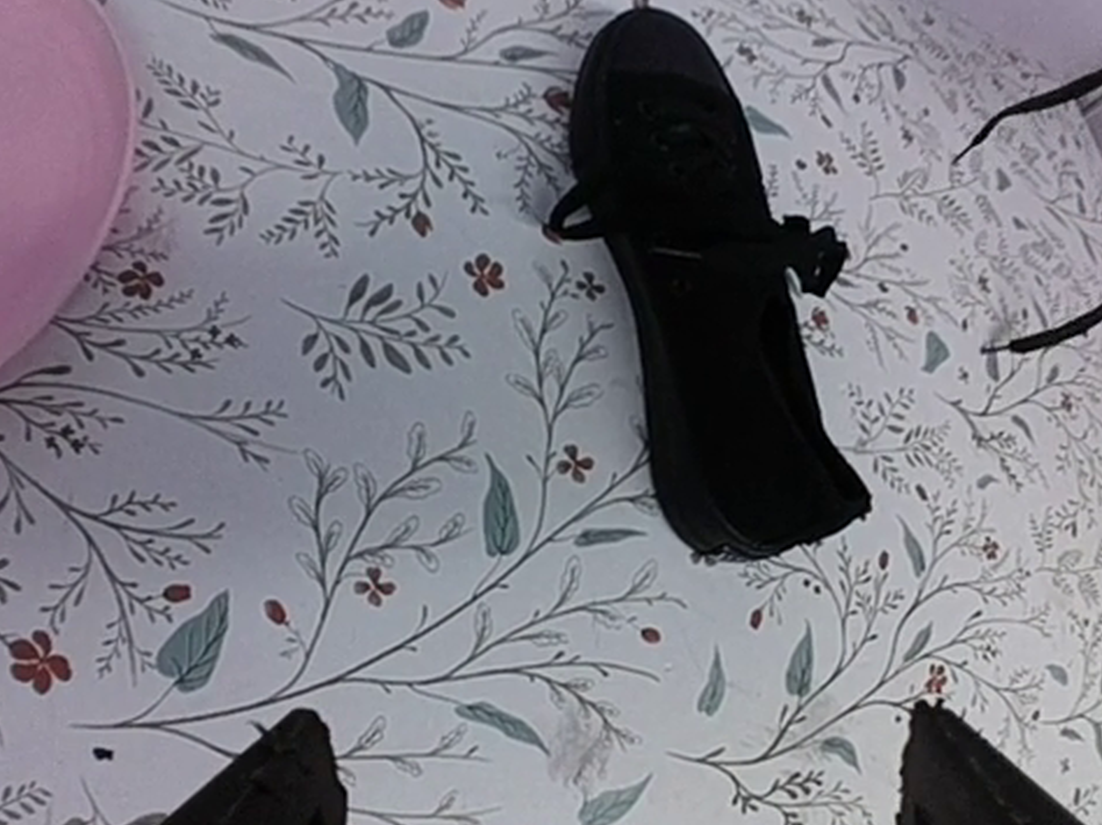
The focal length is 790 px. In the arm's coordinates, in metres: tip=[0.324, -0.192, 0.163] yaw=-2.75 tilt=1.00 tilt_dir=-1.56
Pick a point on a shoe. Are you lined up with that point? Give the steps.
Shoe: pixel (752, 477)
Where the gripper would land if it went straight down: (363, 720)
Gap right in the image ≈ 0.114 m
Gap up in the image ≈ 0.085 m
Image right, in the arm's axes = (cos(yaw), sin(yaw)) = (cos(-2.75), sin(-2.75)) = (-0.924, -0.382)
Image up, in the arm's axes = (-sin(yaw), cos(yaw)) = (0.382, -0.924)
Move = gap right · image right + gap up · image up = 0.114 · (-0.924, -0.382) + 0.085 · (0.382, -0.924) = (-0.073, -0.122) m
New position = tip + move = (0.324, -0.192) + (-0.073, -0.122) = (0.251, -0.314) m
Length of the move = √((-0.073)² + (-0.122)²) = 0.142 m
Lined up (within 0.02 m)? 0.142 ≥ 0.02, so no
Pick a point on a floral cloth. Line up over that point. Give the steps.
Floral cloth: pixel (317, 454)
Where the gripper would land if it went straight down: (363, 720)
Gap right in the image ≈ -0.023 m
Gap up in the image ≈ 0.084 m
Image right, in the arm's axes = (cos(yaw), sin(yaw)) = (cos(-2.75), sin(-2.75)) = (-0.924, -0.382)
Image up, in the arm's axes = (-sin(yaw), cos(yaw)) = (0.382, -0.924)
Move = gap right · image right + gap up · image up = -0.023 · (-0.924, -0.382) + 0.084 · (0.382, -0.924) = (0.053, -0.069) m
New position = tip + move = (0.324, -0.192) + (0.053, -0.069) = (0.377, -0.261) m
Length of the move = √(0.053² + (-0.069)²) = 0.087 m
Already lined up (within 0.02 m)? 0.087 ≥ 0.02, so no
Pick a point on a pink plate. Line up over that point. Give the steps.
Pink plate: pixel (8, 94)
Where the gripper would land if it went straight down: (363, 720)
Gap right in the image ≈ -0.167 m
Gap up in the image ≈ 0.185 m
Image right, in the arm's axes = (cos(yaw), sin(yaw)) = (cos(-2.75), sin(-2.75)) = (-0.924, -0.382)
Image up, in the arm's axes = (-sin(yaw), cos(yaw)) = (0.382, -0.924)
Move = gap right · image right + gap up · image up = -0.167 · (-0.924, -0.382) + 0.185 · (0.382, -0.924) = (0.225, -0.107) m
New position = tip + move = (0.324, -0.192) + (0.225, -0.107) = (0.549, -0.299) m
Length of the move = √(0.225² + (-0.107)²) = 0.249 m
Already lined up (within 0.02 m)? 0.249 ≥ 0.02, so no
